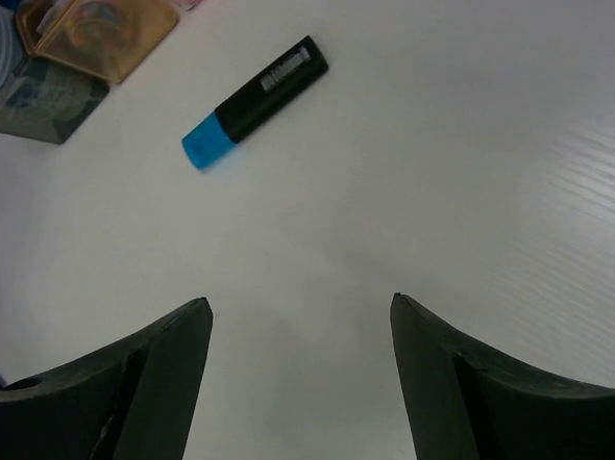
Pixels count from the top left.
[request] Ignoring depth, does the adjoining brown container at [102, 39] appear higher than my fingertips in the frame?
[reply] Yes.
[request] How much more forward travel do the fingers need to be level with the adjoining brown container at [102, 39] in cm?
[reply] 20.9 centimeters or so.
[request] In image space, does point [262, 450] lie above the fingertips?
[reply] No.
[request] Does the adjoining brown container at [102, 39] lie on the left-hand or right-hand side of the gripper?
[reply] Confirmed: left.
